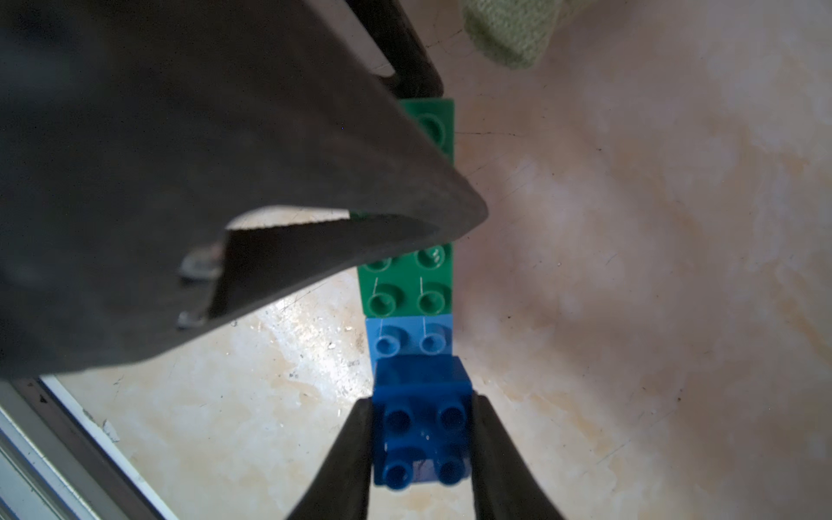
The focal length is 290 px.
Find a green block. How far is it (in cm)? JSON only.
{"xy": [405, 284], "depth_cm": 10.6}
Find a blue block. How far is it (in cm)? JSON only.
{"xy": [423, 388], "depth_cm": 9.3}
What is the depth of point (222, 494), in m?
0.187
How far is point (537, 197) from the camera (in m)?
0.181
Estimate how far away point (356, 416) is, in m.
0.084
